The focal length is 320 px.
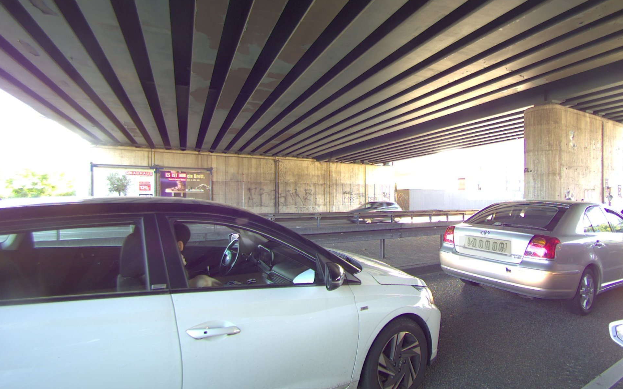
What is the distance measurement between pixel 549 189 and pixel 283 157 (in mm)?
19851

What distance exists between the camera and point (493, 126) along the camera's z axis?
59.3 ft

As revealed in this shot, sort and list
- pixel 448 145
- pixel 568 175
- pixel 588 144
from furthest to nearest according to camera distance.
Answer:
1. pixel 448 145
2. pixel 588 144
3. pixel 568 175

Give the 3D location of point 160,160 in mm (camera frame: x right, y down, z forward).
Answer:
(-10840, -2333, 23166)

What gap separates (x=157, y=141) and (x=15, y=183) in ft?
110

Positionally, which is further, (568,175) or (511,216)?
(568,175)

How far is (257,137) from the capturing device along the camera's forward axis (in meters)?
21.1

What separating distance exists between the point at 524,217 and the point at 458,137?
18794 millimetres

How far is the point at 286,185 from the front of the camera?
92.5 feet

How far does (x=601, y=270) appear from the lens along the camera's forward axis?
447cm

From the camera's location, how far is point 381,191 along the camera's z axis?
33659 mm

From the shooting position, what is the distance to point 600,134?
1416 cm

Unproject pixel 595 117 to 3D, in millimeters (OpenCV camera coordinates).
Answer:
(12324, -3232, 13899)

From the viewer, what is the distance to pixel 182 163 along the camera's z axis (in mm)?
23896

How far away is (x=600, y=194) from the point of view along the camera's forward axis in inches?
556

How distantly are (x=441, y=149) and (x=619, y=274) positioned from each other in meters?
23.5

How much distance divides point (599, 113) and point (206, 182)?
23.9 m

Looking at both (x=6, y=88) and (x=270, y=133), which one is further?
(x=270, y=133)

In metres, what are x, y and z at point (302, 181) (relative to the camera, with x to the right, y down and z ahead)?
(-0.82, -1.13, 28.96)

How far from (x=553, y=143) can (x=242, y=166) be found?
2042cm

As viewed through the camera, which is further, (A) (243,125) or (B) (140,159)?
(B) (140,159)

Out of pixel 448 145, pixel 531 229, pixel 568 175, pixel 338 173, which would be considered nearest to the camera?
pixel 531 229

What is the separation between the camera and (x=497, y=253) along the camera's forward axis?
420cm
